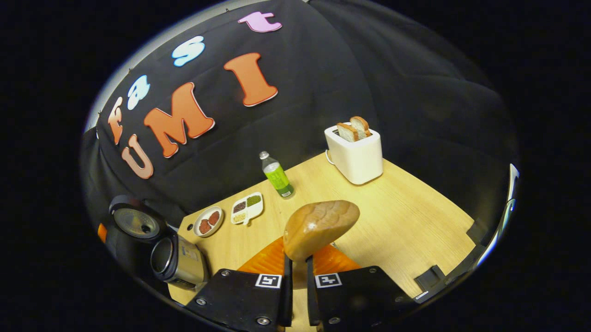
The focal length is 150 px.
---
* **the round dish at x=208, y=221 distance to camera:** 0.553 m.
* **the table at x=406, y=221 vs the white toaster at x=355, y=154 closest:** The table.
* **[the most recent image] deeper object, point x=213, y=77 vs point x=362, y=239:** Point x=213, y=77.
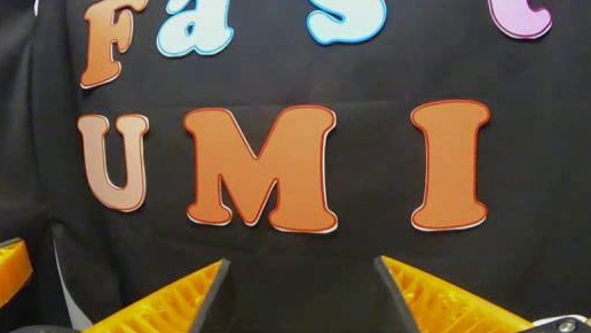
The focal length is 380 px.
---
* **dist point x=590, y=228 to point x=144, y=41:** 1.217 m.
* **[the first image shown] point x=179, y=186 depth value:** 0.661 m.
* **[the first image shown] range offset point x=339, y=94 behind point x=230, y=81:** 0.144 m.
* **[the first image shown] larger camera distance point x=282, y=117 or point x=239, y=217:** Point x=282, y=117.
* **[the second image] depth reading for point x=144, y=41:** 0.863 m.
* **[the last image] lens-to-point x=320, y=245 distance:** 0.784 m.
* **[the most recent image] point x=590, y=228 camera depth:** 0.627 m.
